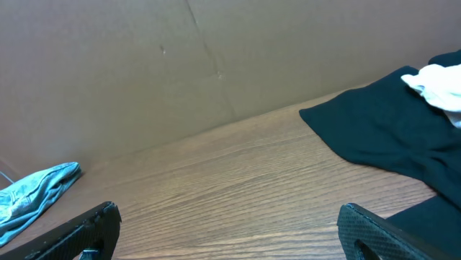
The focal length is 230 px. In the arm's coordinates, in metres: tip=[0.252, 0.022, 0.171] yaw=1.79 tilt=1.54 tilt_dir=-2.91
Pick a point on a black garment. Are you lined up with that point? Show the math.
Black garment: pixel (378, 125)
Going straight down, the gripper lands: below the picture
Gap right in the picture ~ 0.203 m
Gap up in the picture ~ 0.290 m
Picture right, in the arm's axes = (cos(yaw), sin(yaw)) = (cos(1.79), sin(1.79)) = (-0.217, 0.976)
Picture up, in the arm's axes = (-sin(yaw), cos(yaw)) = (-0.976, -0.217)
Move = gap right * picture right + gap up * picture up = 0.203 * (-0.217, 0.976) + 0.290 * (-0.976, -0.217) = (-0.327, 0.135) m
Target = tip + move = (0.252, 0.022) + (-0.327, 0.135) = (-0.075, 0.157) m
Length of the move = sqrt((-0.327)**2 + 0.135**2) = 0.354 m
Lined up (within 0.02 m)? 0.354 >= 0.02, so no
